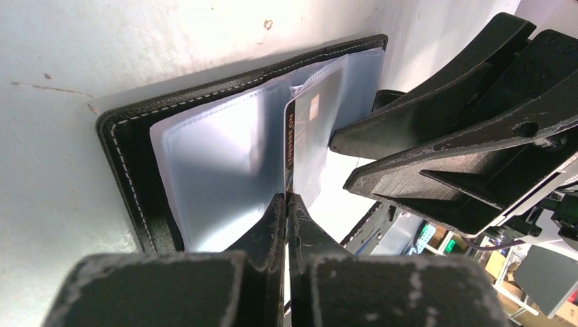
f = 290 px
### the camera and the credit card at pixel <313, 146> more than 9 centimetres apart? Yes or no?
yes

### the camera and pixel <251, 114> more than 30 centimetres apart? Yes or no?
no

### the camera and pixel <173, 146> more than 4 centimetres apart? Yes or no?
yes

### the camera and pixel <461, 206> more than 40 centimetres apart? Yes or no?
no

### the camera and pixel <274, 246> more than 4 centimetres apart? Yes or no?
yes

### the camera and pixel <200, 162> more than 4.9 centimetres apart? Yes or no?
yes

